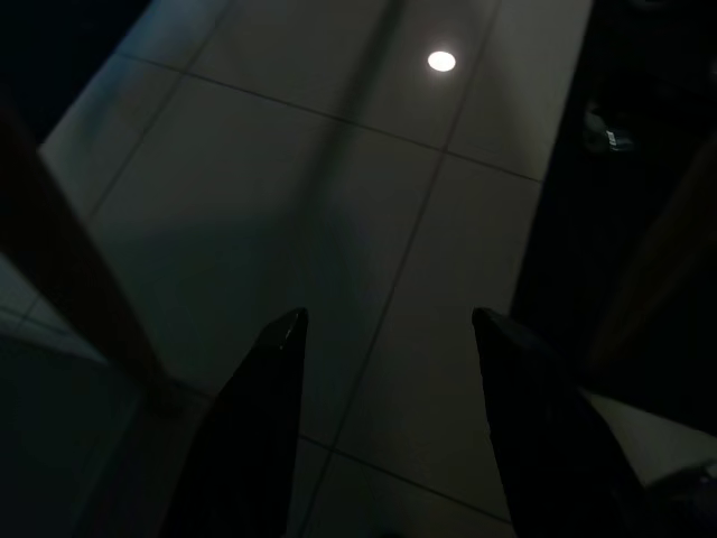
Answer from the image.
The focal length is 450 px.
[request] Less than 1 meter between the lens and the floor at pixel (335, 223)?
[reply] Yes
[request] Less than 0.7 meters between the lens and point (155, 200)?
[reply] No
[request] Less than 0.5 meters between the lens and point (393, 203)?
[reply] No
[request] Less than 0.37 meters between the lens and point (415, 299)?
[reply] No
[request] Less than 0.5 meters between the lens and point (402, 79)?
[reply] No
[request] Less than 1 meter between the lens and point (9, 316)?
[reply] Yes
